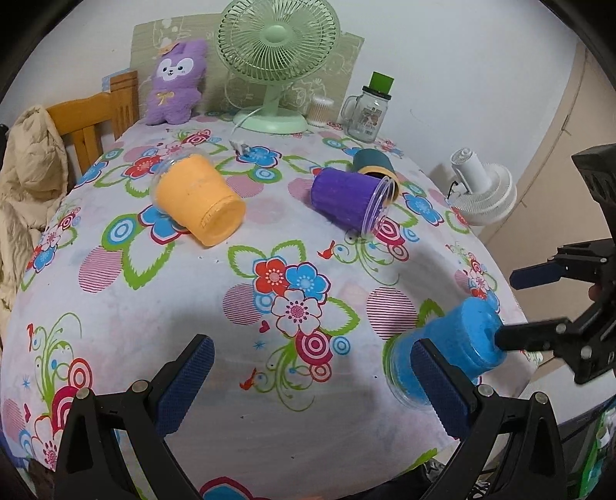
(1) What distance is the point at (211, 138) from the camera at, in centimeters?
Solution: The depth is 36.5 cm.
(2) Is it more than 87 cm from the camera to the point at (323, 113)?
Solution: no
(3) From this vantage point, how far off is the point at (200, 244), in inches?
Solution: Roughly 8.3 in.
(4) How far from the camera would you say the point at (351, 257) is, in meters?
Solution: The point at (351, 257) sits about 0.247 m away.
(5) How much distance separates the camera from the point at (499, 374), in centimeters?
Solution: Maybe 19.1 cm.
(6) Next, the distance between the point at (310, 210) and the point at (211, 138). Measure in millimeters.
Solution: Straight line: 266 mm.
